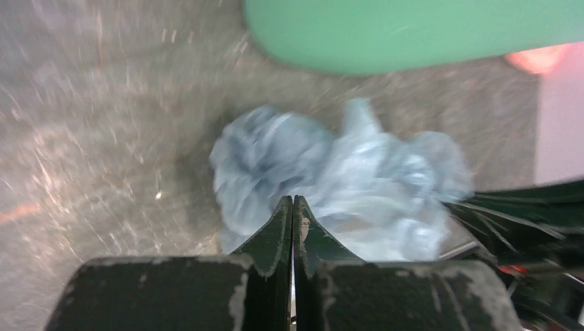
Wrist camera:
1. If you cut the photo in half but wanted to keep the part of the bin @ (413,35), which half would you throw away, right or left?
left
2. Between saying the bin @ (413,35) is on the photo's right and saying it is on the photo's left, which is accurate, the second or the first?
the first
